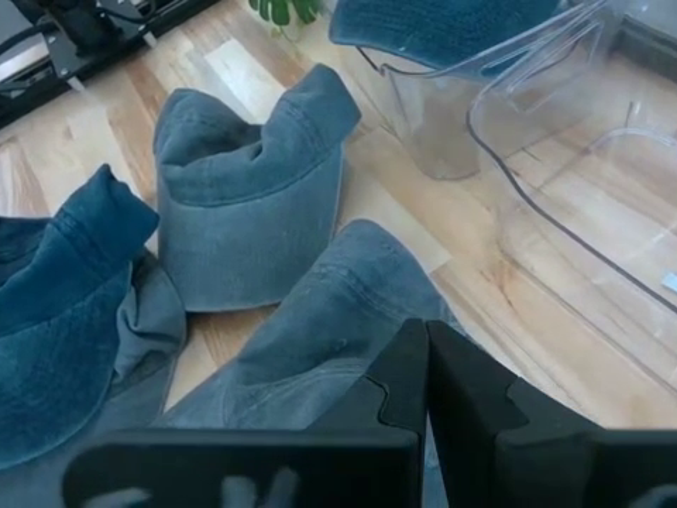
Looking at the spot at pixel (343, 329) and the spot at pixel (454, 194), the camera sits closer to the spot at pixel (343, 329).
Along the camera's viewing axis, the grey hat at (336, 304) is twenty-six centimetres out.
Seen from the camera, the spot at pixel (633, 436) lies at a depth of three centimetres.
